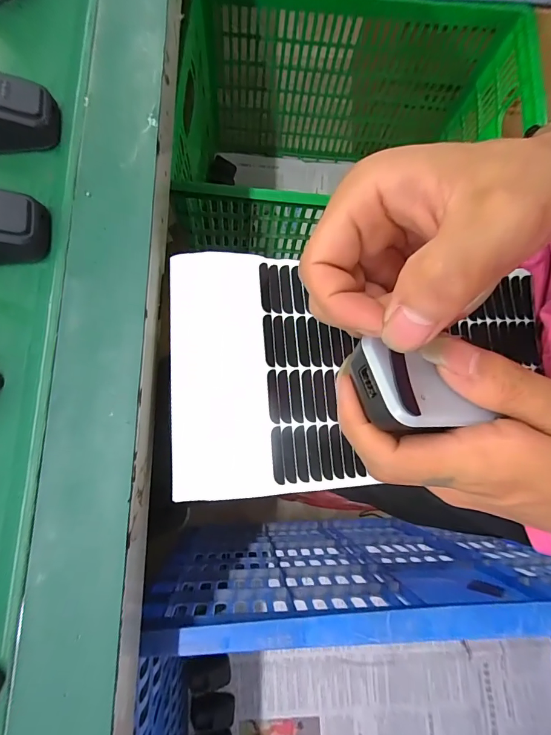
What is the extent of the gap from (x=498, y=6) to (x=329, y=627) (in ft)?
3.48

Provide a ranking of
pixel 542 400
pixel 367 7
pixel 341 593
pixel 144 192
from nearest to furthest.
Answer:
pixel 542 400, pixel 144 192, pixel 341 593, pixel 367 7

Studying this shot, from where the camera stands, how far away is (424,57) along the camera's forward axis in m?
0.83

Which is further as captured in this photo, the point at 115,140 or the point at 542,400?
the point at 115,140

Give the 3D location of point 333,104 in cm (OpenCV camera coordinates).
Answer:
(13.7, -64.9, 94.1)

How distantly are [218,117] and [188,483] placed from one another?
1.05m

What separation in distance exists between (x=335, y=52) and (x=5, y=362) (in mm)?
944

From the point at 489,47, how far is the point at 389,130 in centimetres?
24.4

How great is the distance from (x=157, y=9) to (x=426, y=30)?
2.458 ft

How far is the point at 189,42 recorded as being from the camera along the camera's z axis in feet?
2.59

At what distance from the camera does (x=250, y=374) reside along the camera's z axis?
0.26 meters

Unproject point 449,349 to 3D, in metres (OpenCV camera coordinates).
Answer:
(0.069, -0.008, 0.159)

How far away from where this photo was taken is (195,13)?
2.388 feet

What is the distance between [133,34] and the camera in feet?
0.89

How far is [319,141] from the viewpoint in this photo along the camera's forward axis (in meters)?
1.05

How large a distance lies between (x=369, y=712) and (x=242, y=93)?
128.2 cm

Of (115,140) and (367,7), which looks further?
(367,7)

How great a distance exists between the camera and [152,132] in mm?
258

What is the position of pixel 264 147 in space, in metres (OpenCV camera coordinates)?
(-0.038, -0.630, 1.078)

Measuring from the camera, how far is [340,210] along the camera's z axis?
150 mm

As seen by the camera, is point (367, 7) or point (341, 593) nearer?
point (341, 593)

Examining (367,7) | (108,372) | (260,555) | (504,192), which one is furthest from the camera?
(367,7)

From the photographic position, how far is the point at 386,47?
80.4cm
